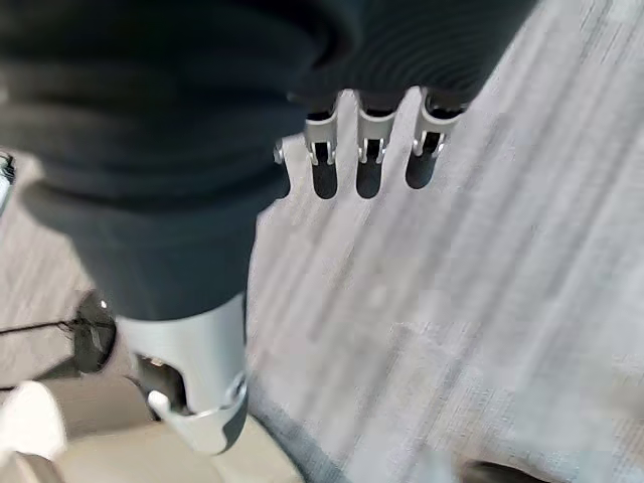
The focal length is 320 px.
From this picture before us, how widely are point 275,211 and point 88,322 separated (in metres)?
0.89

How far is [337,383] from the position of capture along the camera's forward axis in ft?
2.13

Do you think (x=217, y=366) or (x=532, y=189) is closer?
(x=217, y=366)

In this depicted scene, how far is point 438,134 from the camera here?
0.482ft

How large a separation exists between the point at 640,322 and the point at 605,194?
0.20 metres

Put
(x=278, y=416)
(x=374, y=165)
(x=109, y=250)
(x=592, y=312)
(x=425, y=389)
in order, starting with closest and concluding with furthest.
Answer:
(x=109, y=250) → (x=374, y=165) → (x=592, y=312) → (x=425, y=389) → (x=278, y=416)

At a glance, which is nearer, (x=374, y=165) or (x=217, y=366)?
(x=217, y=366)

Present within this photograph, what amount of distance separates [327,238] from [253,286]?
0.784 ft

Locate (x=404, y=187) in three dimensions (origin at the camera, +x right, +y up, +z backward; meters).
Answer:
(0.201, 0.143, -0.658)

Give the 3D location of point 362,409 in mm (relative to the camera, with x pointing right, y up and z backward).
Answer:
(107, -294, -613)

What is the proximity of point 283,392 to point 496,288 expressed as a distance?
48.5cm

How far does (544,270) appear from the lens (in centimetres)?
51.1

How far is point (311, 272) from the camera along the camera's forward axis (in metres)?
0.74

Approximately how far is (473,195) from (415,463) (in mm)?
486

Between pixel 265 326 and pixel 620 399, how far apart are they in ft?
2.09

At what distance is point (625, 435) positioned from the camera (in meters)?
0.42

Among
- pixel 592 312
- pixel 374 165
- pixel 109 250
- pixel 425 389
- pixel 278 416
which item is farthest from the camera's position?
pixel 278 416

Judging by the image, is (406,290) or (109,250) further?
(406,290)

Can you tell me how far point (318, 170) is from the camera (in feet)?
0.56

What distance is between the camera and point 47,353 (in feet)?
4.28

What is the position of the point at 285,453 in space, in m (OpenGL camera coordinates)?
(-0.047, -0.424, -0.685)

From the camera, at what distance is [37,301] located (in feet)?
4.70

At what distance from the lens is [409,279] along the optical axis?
2.020ft
